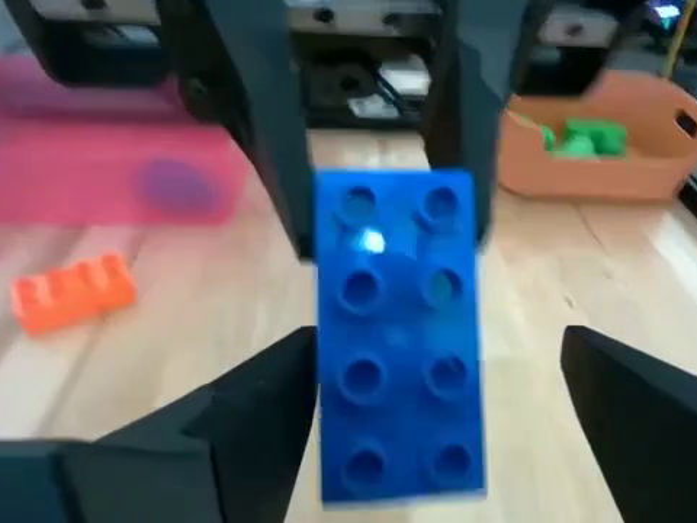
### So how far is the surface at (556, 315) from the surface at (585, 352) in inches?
9.7 inches

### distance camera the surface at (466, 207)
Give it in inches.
3.7 inches

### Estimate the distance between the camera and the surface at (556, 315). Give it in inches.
12.4 inches

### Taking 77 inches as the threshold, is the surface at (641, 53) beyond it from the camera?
yep

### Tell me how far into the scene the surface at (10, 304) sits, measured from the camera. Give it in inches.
12.8 inches

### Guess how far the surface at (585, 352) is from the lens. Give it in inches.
3.5 inches

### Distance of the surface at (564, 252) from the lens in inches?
14.4 inches

